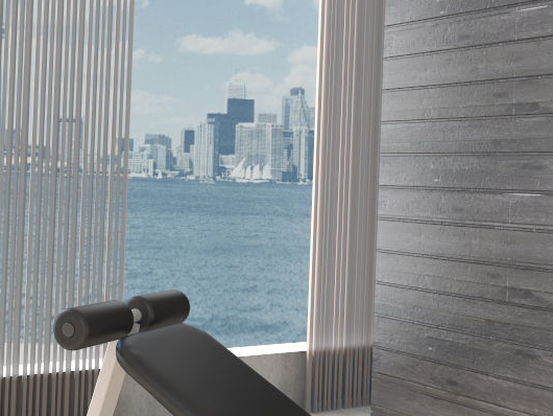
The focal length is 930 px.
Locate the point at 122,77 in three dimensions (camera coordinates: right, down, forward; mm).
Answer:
(-590, -498, 3504)

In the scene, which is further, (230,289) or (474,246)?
(230,289)

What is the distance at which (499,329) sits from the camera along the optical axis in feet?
10.6

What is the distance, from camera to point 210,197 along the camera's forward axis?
108 ft

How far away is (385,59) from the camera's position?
3.68 m

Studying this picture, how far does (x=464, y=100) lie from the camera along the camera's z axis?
3.35 m

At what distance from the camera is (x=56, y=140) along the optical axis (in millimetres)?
3354

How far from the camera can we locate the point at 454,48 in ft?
11.1

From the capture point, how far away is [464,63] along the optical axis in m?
3.35

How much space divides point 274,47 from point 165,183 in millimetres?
6219

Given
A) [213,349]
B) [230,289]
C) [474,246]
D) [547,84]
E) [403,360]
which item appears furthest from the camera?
[230,289]

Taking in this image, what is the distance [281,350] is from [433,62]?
1486mm

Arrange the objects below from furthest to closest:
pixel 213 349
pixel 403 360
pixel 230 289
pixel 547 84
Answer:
pixel 230 289 → pixel 403 360 → pixel 547 84 → pixel 213 349

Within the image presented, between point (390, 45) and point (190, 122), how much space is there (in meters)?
29.3

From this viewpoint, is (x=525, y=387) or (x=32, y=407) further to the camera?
(x=32, y=407)

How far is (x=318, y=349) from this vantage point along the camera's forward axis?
414 cm

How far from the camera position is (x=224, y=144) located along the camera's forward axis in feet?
108

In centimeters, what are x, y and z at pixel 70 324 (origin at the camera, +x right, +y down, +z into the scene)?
(-40, 22, 177)

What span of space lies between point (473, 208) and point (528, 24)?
0.66 metres

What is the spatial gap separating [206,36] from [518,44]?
1186 inches

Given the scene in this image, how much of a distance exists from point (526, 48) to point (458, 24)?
32cm

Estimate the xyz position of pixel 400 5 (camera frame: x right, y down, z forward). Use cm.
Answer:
(48, -79, 361)

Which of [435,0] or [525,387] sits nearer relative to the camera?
[525,387]
